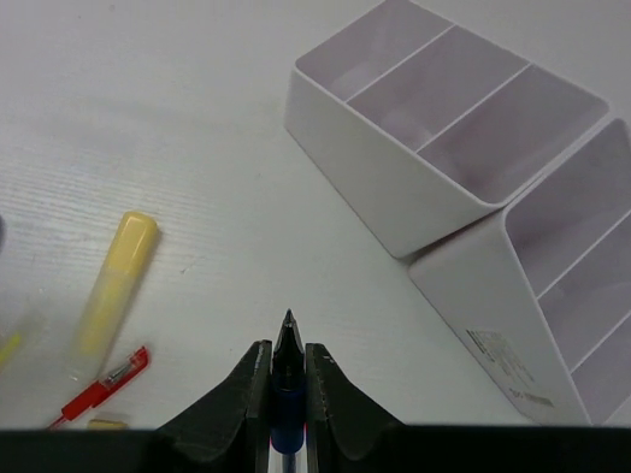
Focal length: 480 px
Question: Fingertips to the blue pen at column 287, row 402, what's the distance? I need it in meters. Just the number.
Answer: 0.024

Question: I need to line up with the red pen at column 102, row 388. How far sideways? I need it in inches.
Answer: left 4.7

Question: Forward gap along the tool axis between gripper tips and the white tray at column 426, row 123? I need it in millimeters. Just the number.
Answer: 244

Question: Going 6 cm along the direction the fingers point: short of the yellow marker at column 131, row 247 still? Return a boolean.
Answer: True

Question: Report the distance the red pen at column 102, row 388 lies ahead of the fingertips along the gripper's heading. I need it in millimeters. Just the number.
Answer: 69

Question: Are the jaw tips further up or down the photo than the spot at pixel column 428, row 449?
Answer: Up

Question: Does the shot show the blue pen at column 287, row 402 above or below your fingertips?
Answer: Below

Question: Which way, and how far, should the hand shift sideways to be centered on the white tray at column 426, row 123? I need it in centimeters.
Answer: right 10.3

